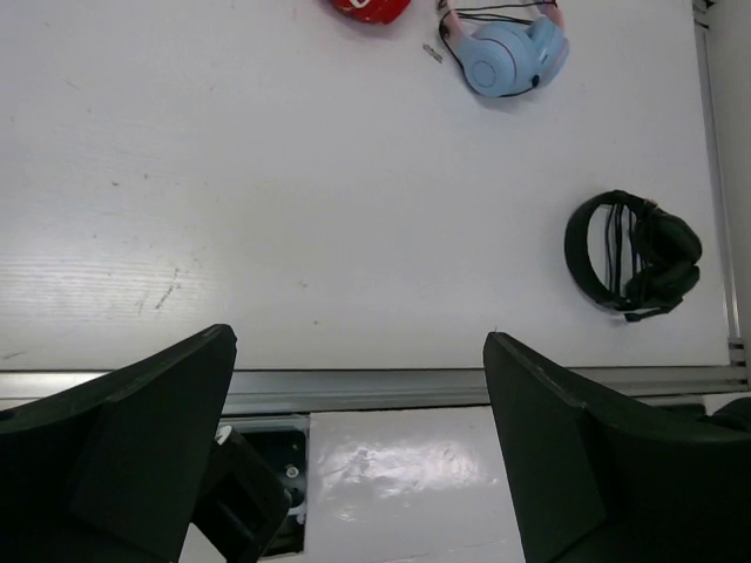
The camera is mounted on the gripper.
(1) If I'm looking into the lens and want the black headphones moved next to the earcup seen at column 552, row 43, do I move it to my right or left?
A: right B: left
Solution: A: right
(2) Moving the center of a region of interest from the earcup over to the black headphones, is the horizontal move to the left or right?
A: left B: right
Solution: B: right
